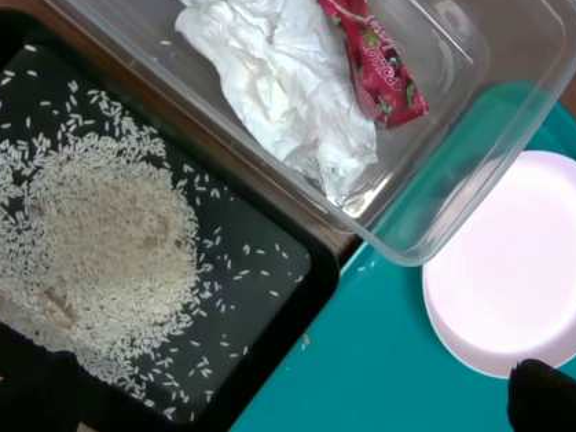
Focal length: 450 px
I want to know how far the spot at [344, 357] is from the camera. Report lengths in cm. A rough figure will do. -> Somewhere near 36 cm.
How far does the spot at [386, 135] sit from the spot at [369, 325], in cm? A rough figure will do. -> The distance is about 15 cm.
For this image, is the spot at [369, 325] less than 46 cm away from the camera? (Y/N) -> Y.
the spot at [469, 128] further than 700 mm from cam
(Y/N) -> N.
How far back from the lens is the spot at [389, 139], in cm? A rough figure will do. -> It's about 34 cm away.
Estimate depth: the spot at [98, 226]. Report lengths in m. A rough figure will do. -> The depth is 0.31 m.
